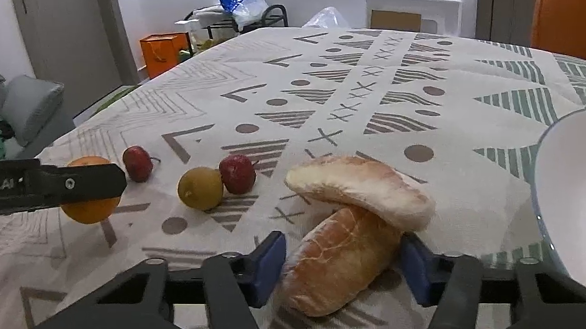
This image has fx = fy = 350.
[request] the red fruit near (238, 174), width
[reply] 2.1 centimetres
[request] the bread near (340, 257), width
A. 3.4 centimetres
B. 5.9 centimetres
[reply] A.
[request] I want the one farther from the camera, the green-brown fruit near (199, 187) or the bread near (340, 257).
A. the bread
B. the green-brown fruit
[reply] B.
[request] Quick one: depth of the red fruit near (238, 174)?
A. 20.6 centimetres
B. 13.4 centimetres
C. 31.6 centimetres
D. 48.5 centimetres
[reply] A.
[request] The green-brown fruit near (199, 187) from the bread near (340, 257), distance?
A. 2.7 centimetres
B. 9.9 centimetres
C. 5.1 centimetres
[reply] B.
